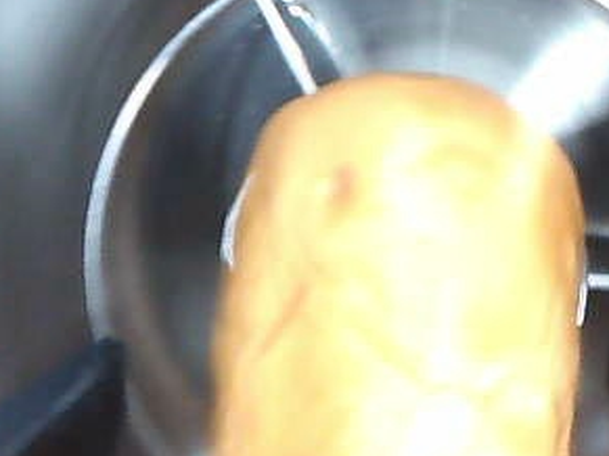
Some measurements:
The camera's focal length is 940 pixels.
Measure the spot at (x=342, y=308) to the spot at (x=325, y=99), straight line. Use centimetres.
3 centimeters
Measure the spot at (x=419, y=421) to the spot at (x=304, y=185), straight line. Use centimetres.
3 centimeters
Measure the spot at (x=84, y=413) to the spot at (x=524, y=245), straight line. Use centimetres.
6 centimeters
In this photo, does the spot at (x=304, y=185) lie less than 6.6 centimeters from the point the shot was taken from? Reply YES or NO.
NO
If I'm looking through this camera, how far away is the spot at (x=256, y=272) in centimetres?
12 centimeters
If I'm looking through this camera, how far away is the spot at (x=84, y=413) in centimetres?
11 centimeters
